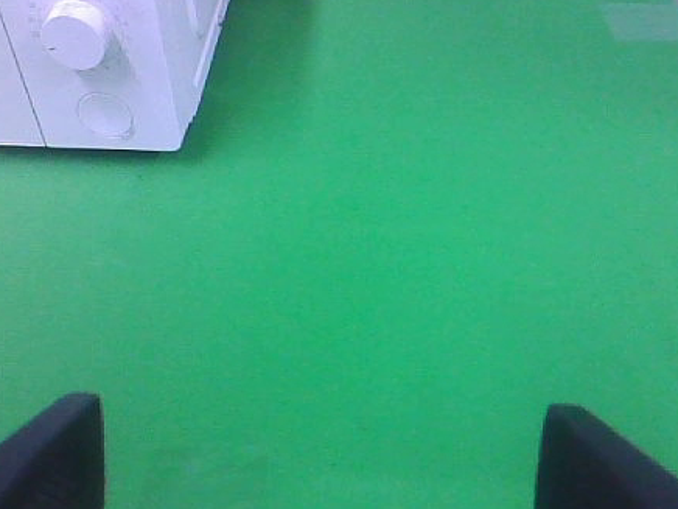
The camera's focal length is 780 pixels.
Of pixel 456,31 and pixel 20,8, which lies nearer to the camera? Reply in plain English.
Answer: Pixel 20,8 is the nearer one.
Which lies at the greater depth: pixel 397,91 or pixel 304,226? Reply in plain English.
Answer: The more distant is pixel 397,91.
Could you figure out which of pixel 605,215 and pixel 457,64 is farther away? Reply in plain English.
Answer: It would be pixel 457,64.
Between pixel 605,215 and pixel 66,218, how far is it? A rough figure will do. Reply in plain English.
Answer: ~35cm
